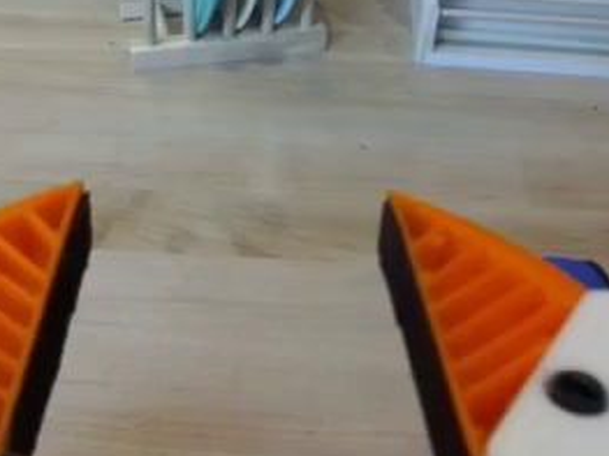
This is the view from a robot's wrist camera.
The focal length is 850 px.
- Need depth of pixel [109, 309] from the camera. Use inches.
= 14.9
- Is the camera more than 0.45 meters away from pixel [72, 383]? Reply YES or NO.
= NO
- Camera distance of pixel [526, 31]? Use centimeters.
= 53.6
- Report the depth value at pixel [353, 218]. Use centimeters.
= 43.5
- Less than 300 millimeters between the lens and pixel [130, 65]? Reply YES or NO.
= NO
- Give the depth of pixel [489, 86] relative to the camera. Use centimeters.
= 53.3
